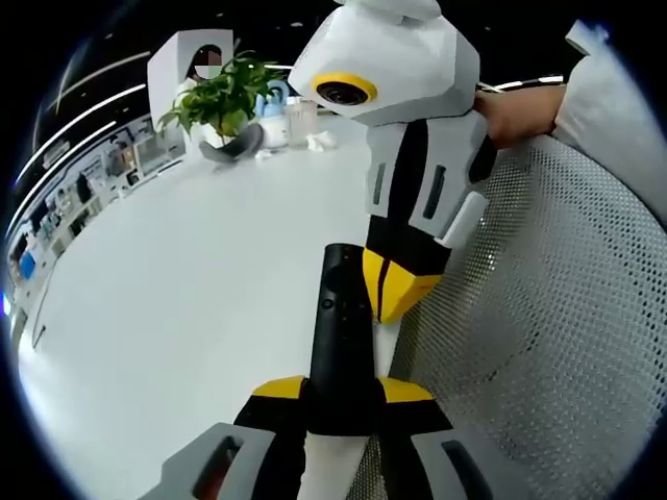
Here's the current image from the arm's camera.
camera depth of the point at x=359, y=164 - 15.7 inches
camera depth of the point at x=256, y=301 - 6.7 inches
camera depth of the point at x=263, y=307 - 6.5 inches
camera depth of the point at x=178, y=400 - 4.0 inches
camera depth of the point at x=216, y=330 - 5.8 inches
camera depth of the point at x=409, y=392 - 3.3 inches
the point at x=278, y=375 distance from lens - 5.0 inches
